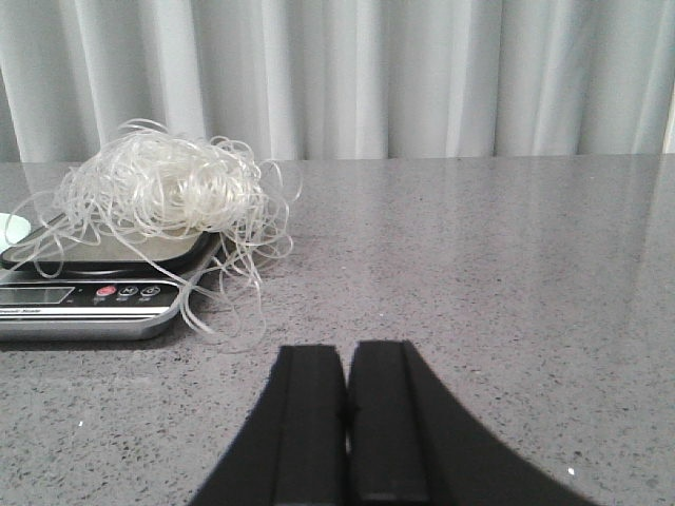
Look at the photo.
Q: 30 centimetres: is the surface at <477, 36> farther than that from the camera? True or false?
A: True.
Q: 34 centimetres: is the surface at <448, 54> farther than that from the camera? True or false?
A: True.
Q: 20 centimetres: is the surface at <499, 206> farther than that from the camera? True or false?
A: True.
Q: 80 centimetres: is the surface at <88, 185> farther than that from the camera? True or false?
A: False.
Q: 30 centimetres: is the surface at <236, 101> farther than that from the camera? True or false?
A: True.
Q: 60 centimetres: is the surface at <231, 156> farther than that from the camera? True or false?
A: False.
Q: If I'm looking through this camera, how far away is the surface at <145, 193>?
A: About 40 centimetres.
